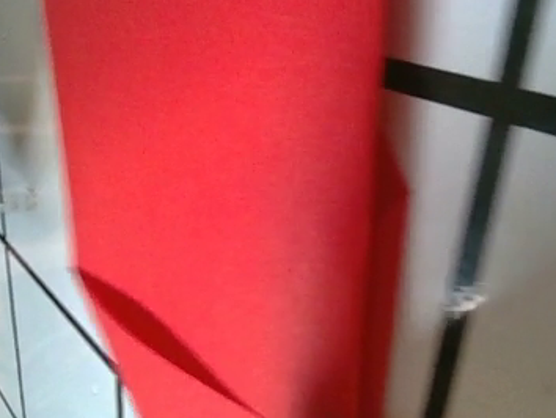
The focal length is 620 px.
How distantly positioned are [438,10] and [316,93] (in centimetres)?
1.8

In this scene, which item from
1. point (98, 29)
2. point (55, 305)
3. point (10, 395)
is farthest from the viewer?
point (10, 395)

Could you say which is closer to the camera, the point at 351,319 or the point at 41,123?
the point at 351,319

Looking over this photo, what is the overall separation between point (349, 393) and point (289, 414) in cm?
1.3

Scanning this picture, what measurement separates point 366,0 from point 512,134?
2.3 cm

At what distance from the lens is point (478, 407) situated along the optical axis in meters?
0.080

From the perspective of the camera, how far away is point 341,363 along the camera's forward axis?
88 mm

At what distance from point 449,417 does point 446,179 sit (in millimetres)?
33

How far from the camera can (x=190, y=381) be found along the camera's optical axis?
0.395ft

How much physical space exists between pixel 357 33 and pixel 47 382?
8.27 inches

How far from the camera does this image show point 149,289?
12.5 cm

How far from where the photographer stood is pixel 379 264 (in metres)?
0.086

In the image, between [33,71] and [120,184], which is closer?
[120,184]

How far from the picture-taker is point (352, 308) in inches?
3.35

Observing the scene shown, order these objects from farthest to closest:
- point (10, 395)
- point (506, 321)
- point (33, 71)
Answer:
point (10, 395) > point (33, 71) > point (506, 321)

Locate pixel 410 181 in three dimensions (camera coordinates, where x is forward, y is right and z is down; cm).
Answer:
(8.2, 1.8, -0.4)

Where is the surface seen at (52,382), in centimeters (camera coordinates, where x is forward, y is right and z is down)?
(23.3, -8.5, 6.6)

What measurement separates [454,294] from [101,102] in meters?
0.080

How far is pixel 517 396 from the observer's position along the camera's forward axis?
0.245ft

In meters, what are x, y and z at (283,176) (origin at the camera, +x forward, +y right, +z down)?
(0.087, 0.001, -0.004)

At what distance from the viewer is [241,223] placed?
97mm

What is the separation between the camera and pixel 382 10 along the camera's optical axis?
0.075m

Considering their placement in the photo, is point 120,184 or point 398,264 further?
point 120,184
